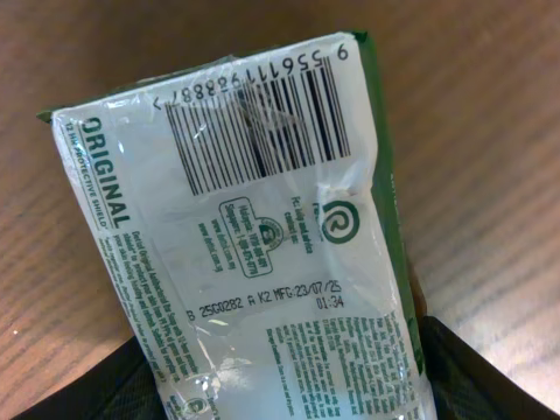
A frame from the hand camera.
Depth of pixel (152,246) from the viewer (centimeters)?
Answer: 6.4 centimeters
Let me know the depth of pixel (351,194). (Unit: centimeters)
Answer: 6.0 centimeters
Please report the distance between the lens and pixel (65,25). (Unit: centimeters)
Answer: 8.6 centimeters
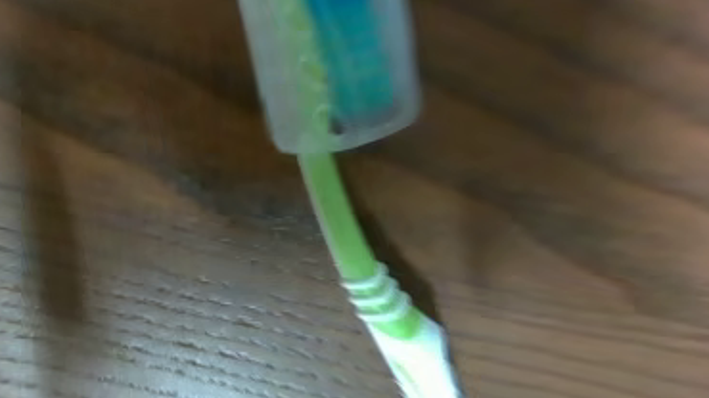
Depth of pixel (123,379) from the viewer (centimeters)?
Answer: 11.3 centimeters
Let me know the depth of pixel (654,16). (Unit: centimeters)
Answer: 12.2 centimeters
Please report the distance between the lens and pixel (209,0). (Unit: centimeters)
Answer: 10.4 centimeters
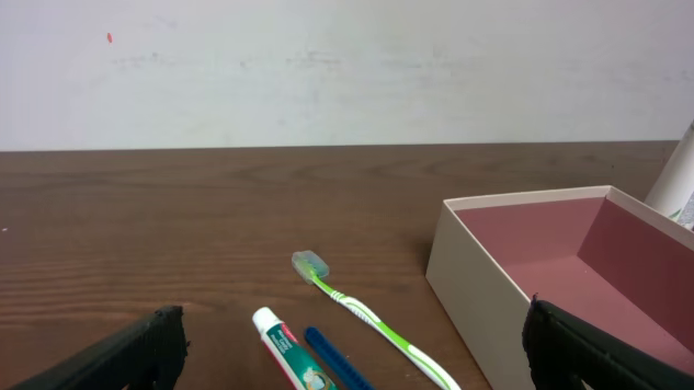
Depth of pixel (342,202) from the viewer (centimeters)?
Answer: 47.2 centimeters
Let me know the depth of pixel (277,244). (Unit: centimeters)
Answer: 38.8 centimeters
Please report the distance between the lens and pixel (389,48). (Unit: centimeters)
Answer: 56.1 centimeters
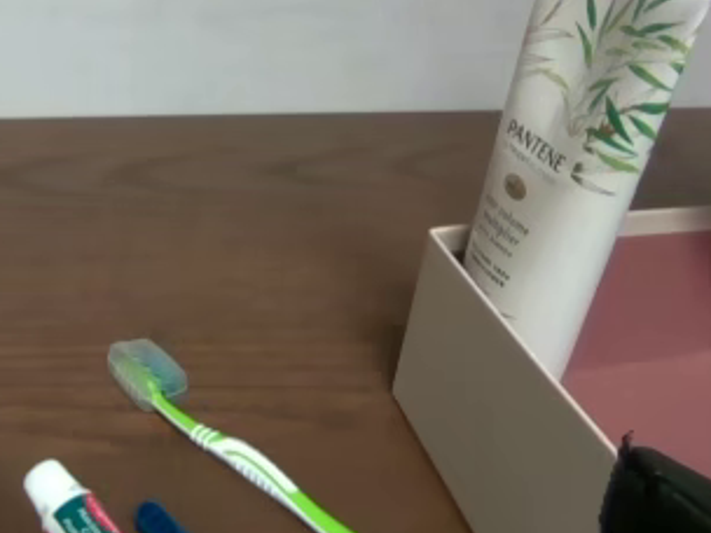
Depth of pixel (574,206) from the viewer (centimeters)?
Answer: 26.3 centimeters
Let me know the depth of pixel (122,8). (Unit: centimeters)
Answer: 54.4 centimeters
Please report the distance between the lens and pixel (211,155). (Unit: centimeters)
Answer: 55.5 centimeters
